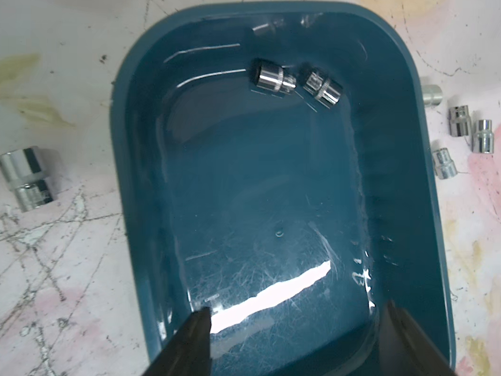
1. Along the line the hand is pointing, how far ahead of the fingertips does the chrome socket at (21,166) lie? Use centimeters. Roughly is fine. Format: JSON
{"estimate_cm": 8}
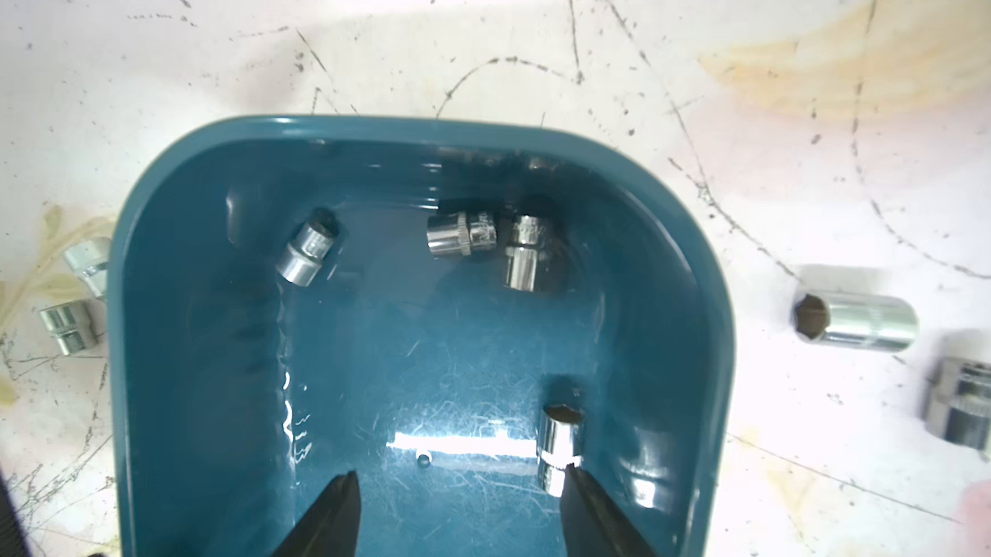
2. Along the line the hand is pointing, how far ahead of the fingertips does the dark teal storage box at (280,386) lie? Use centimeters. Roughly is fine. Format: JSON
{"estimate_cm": 7}
